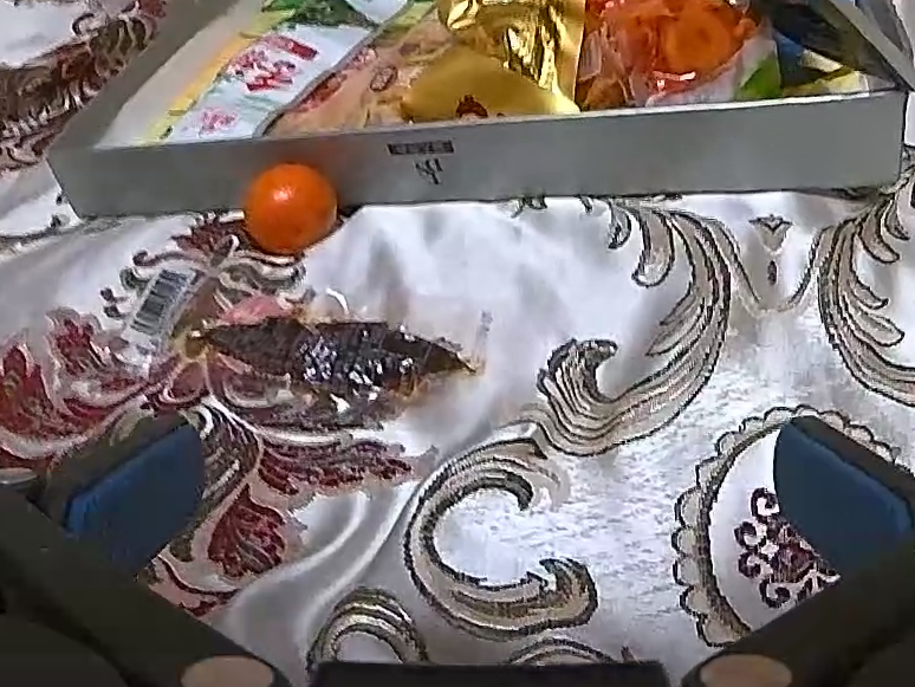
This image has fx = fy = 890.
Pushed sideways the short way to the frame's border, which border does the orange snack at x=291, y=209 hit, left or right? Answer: left
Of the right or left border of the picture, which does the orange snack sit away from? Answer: right
